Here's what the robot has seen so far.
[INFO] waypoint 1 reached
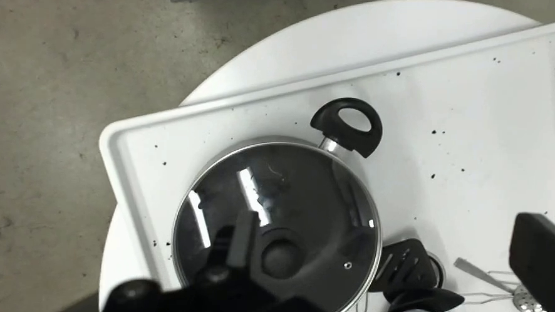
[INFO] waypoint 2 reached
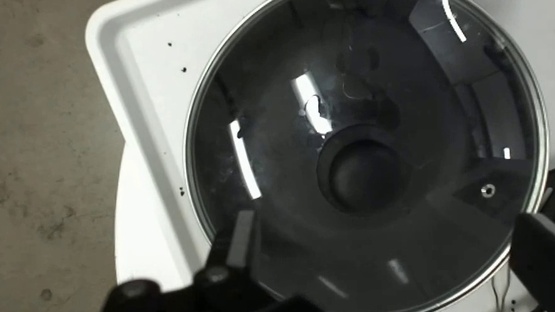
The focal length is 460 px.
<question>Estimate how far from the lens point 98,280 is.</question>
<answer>144.7 centimetres</answer>
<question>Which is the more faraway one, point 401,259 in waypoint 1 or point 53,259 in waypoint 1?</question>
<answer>point 53,259 in waypoint 1</answer>
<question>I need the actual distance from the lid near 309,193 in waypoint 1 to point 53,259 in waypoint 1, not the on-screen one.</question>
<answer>124.5 centimetres</answer>
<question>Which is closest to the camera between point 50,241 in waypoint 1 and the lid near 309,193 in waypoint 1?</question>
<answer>the lid near 309,193 in waypoint 1</answer>
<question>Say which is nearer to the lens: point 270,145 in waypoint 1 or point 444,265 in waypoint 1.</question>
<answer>point 270,145 in waypoint 1</answer>
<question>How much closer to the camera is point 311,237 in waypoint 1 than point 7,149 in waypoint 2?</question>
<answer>80.4 centimetres</answer>
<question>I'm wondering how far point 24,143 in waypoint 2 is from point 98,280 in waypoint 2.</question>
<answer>46.6 centimetres</answer>
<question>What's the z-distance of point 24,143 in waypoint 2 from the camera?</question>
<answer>138.8 centimetres</answer>
